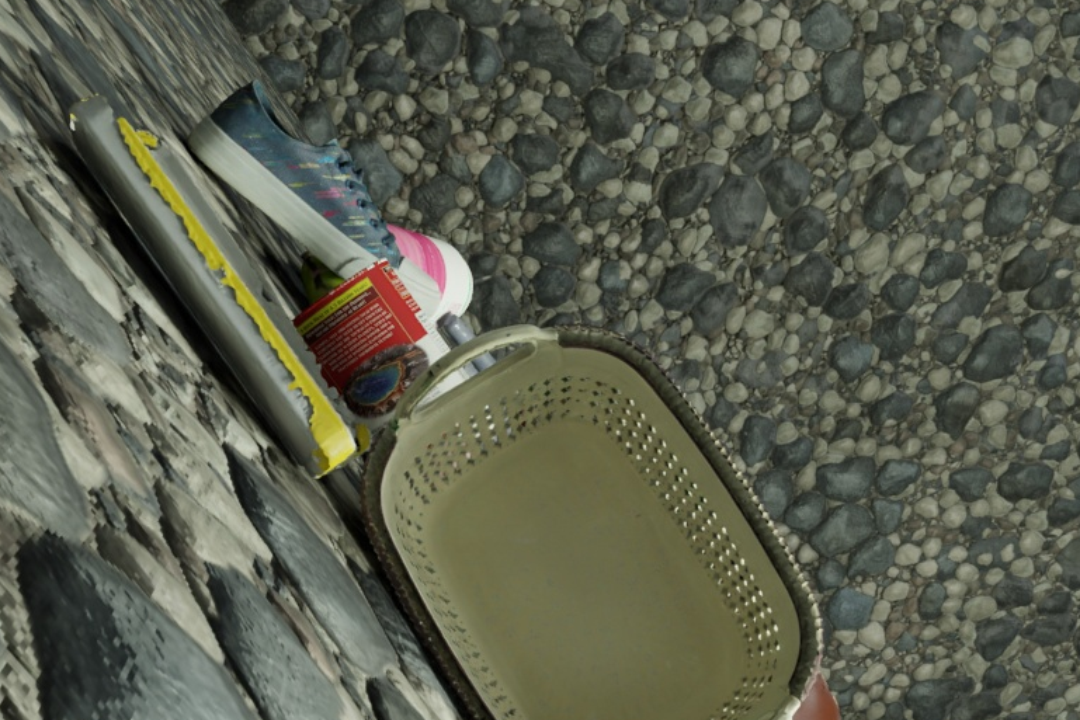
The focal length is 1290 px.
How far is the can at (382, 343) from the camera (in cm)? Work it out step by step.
Edge pixels: (304, 261), (423, 373)
True size parallel to the image plane ≈ 10.8 cm
Size in pixels = √((423 - 304)² + (373 - 261)²) = 163 px
Depth = focal length · true size / size in pixels = 1290 · 10.8 / 163 = 85.5 cm
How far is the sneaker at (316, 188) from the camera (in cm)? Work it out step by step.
Edge pixels: (209, 115), (443, 311)
True size parallel to the image plane ≈ 24.3 cm
Size in pixels = √((443 - 209)² + (311 - 115)²) = 305 px
Depth = focal length · true size / size in pixels = 1290 · 24.3 / 305 = 102.8 cm
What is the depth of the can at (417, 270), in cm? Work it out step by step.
Edge pixels: (346, 262), (465, 313)
True size parallel to the image plane ≈ 11.8 cm
Size in pixels = √((465 - 346)² + (313 - 262)²) = 129 px
Depth = focal length · true size / size in pixels = 1290 · 11.8 / 129 = 118.0 cm
